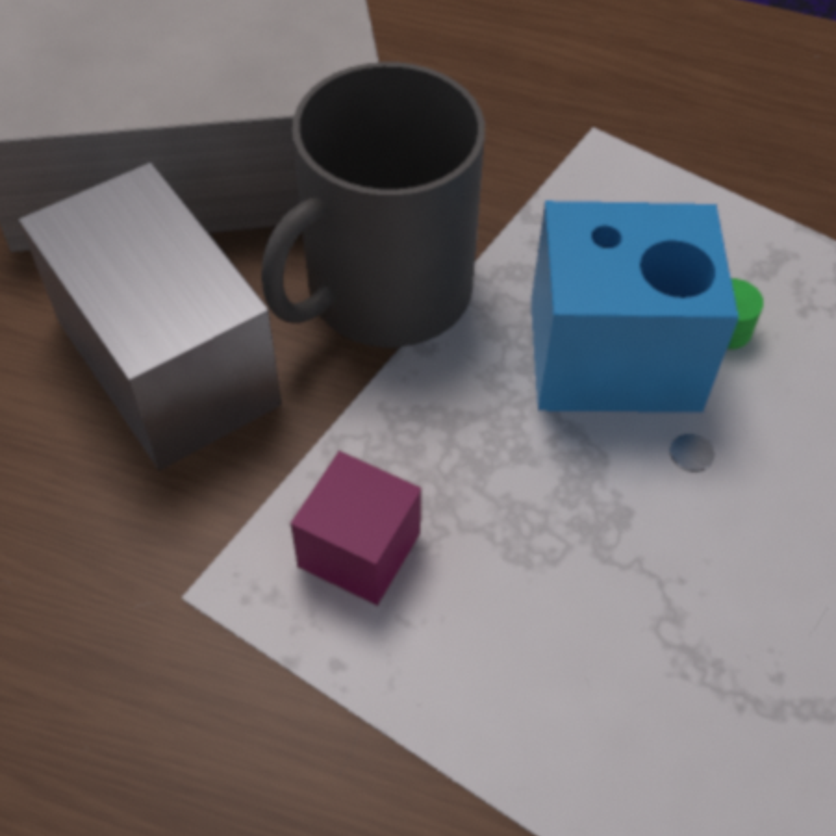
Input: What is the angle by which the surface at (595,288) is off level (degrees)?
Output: 0 degrees.
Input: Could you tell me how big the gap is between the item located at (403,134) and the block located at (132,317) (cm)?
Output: 0.8 cm.
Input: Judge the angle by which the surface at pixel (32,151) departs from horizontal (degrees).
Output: 90 degrees.
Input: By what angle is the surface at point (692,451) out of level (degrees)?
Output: 0 degrees.
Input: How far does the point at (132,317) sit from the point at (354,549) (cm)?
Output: 14.0 cm.
